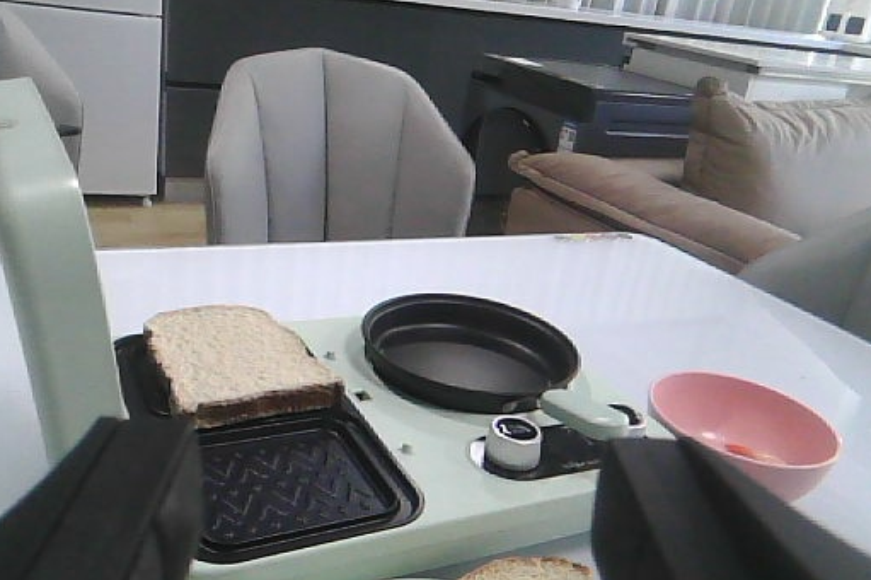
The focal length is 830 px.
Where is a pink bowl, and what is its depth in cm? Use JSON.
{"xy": [744, 427], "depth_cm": 67.0}
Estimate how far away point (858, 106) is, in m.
2.34
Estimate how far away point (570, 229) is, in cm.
193.1
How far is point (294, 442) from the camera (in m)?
0.51
